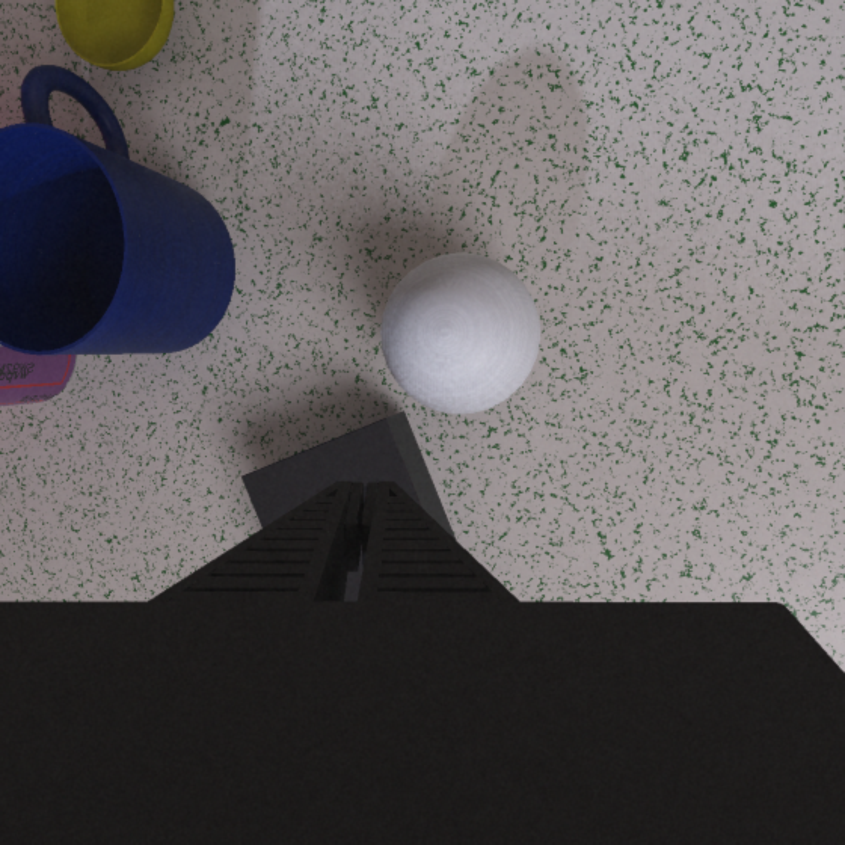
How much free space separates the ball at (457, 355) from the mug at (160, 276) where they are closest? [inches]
Approximately 3.7 inches.
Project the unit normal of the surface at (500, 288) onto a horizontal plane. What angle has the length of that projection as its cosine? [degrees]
Approximately 39 deg.
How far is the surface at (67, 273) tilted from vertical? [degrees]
Approximately 0 deg.
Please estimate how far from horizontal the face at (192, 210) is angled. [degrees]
Approximately 89 deg.
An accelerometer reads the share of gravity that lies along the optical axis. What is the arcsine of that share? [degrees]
Approximately 75 deg.
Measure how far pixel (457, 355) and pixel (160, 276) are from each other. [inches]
Approximately 5.3 inches.
